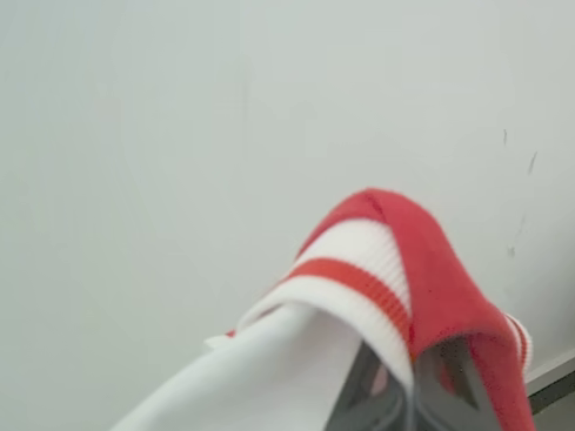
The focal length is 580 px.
In this image, the depth of the spot at pixel (x=234, y=122) is roughly 0.45 metres.
From the lens, the spot at pixel (x=242, y=235) is about 0.47 metres away.
The camera is separated from the spot at pixel (x=528, y=282) by 0.59 metres.
Looking at the spot at pixel (x=66, y=94) and the spot at pixel (x=241, y=257), the one further back is the spot at pixel (x=241, y=257).
The distance between the lens and the spot at pixel (x=80, y=35) is 0.40 metres.
The spot at pixel (x=241, y=257) and the spot at pixel (x=80, y=35) are 0.19 metres apart.
